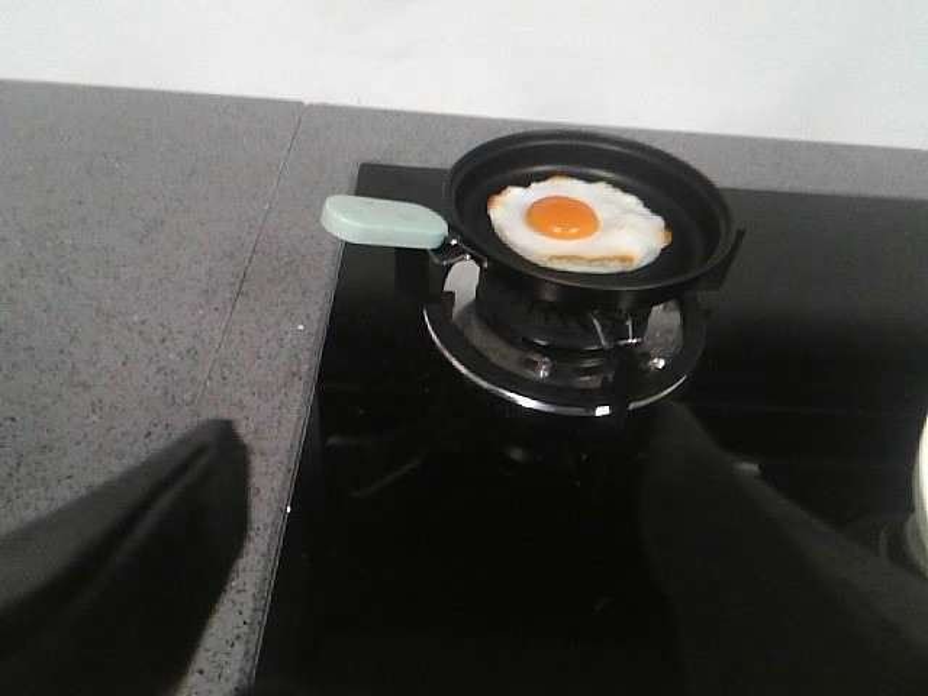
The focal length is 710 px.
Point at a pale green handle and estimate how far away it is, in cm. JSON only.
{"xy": [355, 218], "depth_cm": 32.9}
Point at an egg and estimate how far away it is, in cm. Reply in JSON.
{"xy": [566, 224], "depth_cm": 40.4}
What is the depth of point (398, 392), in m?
0.40
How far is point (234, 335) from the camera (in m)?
0.43
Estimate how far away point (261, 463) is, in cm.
36.6
